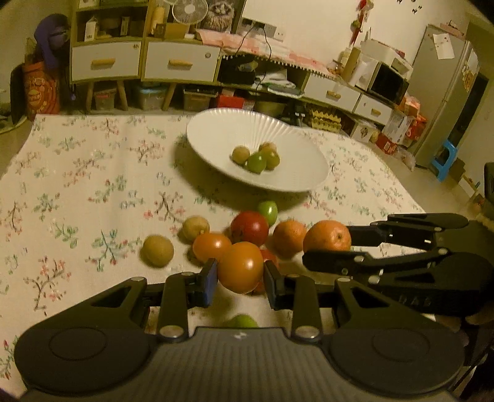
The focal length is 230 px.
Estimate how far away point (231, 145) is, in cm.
34.3
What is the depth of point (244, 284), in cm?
14.5
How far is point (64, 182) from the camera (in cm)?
22.1
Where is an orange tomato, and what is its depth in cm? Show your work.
Pixel: (240, 267)
Opposite edges: (238, 293), (242, 241)
Apparent span = sqrt((242 - 238)**2 + (293 - 241)**2) = 52 px
Physical span ~ 3.6 cm
Distance = focal length * physical span / apparent span = 230 * 3.6 / 52 = 15.9 cm
